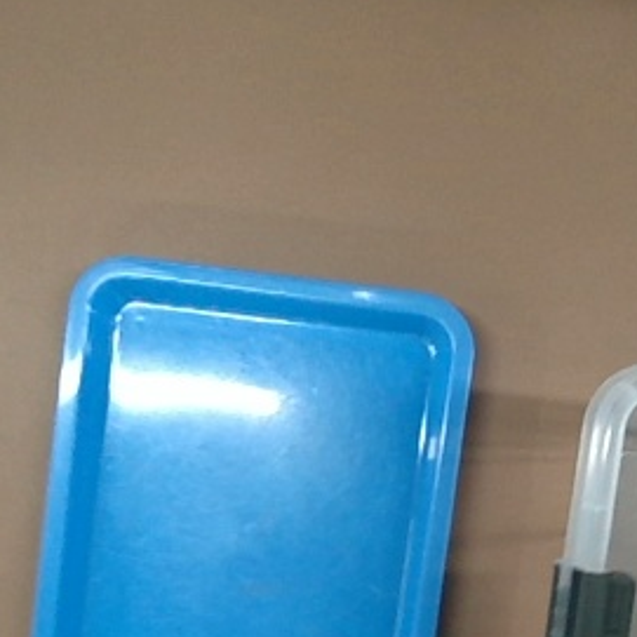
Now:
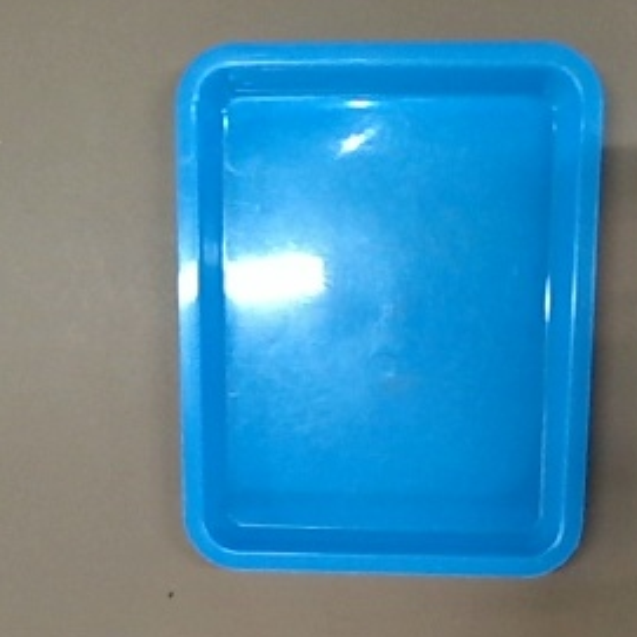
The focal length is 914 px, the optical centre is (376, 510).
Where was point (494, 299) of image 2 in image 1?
[358, 521]
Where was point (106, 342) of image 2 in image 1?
out of view
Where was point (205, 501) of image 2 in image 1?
out of view
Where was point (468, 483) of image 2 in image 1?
out of view
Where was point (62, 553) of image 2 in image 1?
out of view
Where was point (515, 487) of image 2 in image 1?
out of view
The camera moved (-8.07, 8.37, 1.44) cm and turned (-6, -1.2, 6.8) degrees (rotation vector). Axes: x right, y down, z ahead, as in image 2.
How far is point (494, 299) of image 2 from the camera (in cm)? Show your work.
In image 1: (358, 521)
Lens distortion: small
Without the rotation = (358, 521) rotated by (6, 1.2, -6.8) degrees = (373, 426)
Shift in y = 426 − 299 = 127 px
Pixels from centre = 426 − 510 = -84 px
Depth = (focal length × move down − pixels from centre × move ahead) / shift = (914 × 8.37 − (-84) × 1.44) / 127 = (7650.18 − (-120.96)) / 127 = 7771.14 / 127 = 61.2 cm
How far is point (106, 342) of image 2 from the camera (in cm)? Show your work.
In image 1: out of view, so can't triangulate
Depth ≈ 61.8 cm
